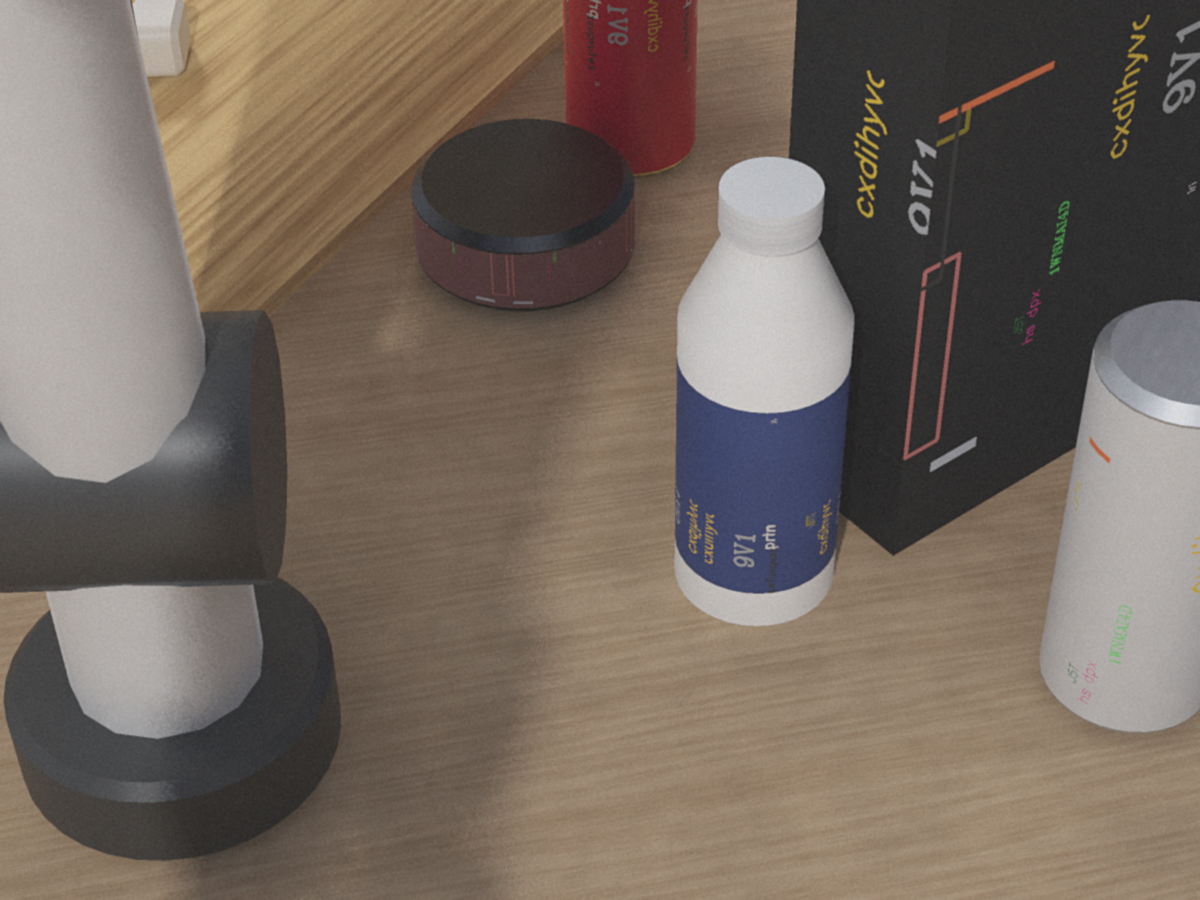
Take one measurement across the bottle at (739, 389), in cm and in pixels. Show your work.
Actual span ~ 5.1 cm
Edge pixels: (676, 386), (847, 396)
Apparent span = sqrt((847 - 676)**2 + (396 - 386)**2) = 171 px
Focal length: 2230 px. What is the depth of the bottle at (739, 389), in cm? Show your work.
Distance = focal length * actual span / apparent span = 2230 * 5.1 / 171 = 66.5 cm
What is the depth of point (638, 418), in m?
0.795
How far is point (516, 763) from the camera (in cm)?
68.0
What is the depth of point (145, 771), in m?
0.635
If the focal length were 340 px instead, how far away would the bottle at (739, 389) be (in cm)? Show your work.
Distance = focal length * actual span / apparent span = 340 * 5.1 / 171 = 10.1 cm
